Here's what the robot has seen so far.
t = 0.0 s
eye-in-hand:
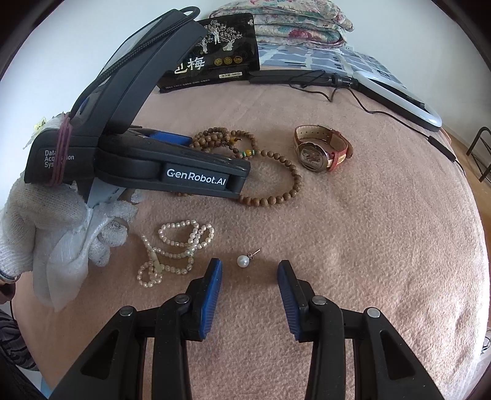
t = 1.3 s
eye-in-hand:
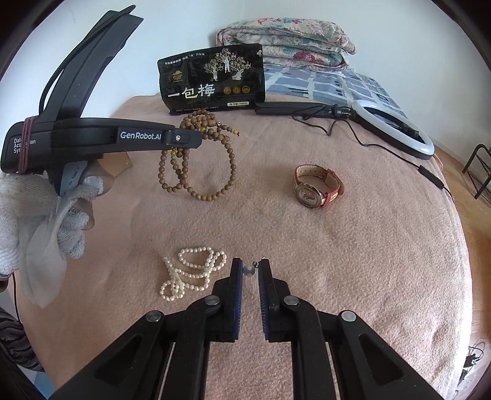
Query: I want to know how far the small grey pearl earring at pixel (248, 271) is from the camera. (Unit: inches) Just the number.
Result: 5.5
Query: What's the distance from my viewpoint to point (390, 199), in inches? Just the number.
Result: 8.1
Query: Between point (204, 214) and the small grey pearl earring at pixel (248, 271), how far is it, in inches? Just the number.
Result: 3.6
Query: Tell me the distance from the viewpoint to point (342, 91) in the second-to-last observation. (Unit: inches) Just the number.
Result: 10.8
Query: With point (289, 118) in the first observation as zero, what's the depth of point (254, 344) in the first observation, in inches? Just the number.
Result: -4.7
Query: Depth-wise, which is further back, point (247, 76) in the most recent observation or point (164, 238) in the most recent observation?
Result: point (247, 76) in the most recent observation
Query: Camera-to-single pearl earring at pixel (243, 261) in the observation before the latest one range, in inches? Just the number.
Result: 4.9
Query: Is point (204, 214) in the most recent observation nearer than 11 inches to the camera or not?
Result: Yes
